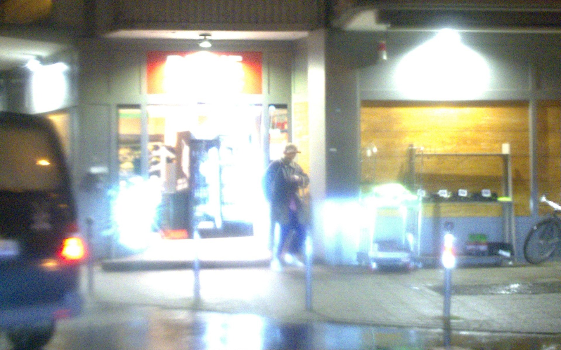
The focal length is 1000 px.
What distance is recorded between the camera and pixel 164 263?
14406 millimetres

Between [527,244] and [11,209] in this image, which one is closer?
[11,209]

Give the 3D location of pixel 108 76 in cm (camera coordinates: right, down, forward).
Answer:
(-262, -145, 1543)

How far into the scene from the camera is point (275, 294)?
11645 millimetres

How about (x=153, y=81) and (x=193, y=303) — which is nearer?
(x=193, y=303)

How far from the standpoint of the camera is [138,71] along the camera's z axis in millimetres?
15478

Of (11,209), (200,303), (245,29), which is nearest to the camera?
(11,209)

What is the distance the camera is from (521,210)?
585 inches

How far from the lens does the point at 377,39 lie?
48.3ft

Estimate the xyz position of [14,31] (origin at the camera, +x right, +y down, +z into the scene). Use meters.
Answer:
(-3.93, -2.08, 14.91)

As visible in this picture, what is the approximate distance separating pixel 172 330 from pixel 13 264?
8.63 meters

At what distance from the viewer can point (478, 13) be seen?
13.1 meters

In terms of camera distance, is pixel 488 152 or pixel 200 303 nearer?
pixel 200 303

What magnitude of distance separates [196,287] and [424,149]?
416 cm

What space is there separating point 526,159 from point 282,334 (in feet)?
14.8

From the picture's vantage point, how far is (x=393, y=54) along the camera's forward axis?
14744 mm

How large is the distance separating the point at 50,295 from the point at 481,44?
9453 mm

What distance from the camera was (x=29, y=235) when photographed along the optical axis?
7113mm

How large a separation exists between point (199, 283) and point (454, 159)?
501cm

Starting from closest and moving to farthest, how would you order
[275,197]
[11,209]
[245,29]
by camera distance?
[11,209] < [275,197] < [245,29]

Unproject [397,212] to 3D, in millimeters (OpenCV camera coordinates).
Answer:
(1755, 606, 14756)

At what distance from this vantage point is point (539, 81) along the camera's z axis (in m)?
15.0

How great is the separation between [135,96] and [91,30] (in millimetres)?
1220
